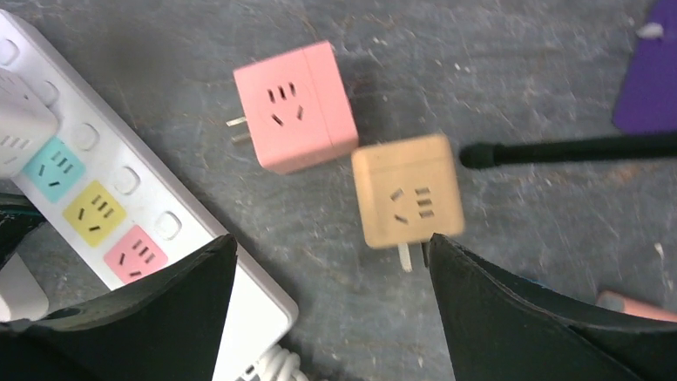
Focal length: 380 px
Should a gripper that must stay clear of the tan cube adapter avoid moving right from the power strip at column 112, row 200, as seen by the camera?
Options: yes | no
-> yes
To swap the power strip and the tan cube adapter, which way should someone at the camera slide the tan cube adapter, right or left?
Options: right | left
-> left
